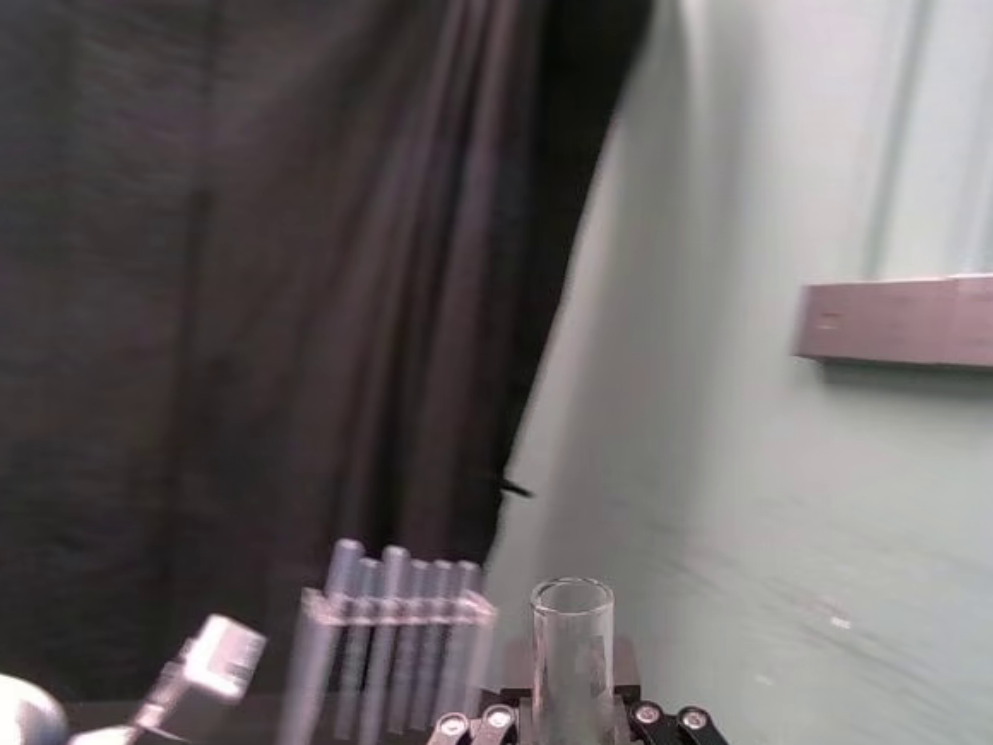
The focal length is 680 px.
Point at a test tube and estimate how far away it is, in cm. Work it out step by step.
Pixel: (576, 677)
Edge pixels: (535, 687), (612, 685)
Size in the image = sqrt((612 - 535)**2 + (687 - 685)**2) = 77 px
Real size ~ 1.6 cm
Distance from the camera = focal length * real size / size in the image = 680 * 1.6 / 77 = 14.1 cm
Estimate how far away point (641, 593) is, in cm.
97.5
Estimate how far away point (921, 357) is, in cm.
65.9
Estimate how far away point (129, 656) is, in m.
1.110
